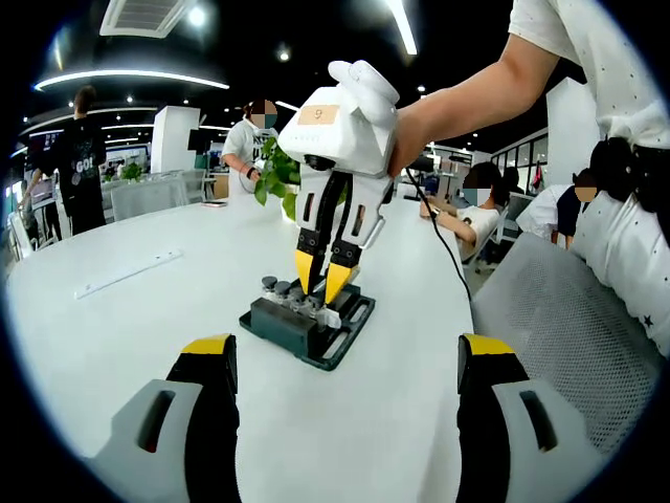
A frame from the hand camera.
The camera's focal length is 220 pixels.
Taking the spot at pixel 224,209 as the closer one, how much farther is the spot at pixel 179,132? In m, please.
2.868 metres

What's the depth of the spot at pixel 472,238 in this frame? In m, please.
0.866 metres

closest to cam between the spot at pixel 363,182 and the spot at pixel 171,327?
the spot at pixel 363,182

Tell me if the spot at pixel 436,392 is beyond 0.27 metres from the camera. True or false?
false

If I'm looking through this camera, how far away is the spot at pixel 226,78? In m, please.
3.034 metres

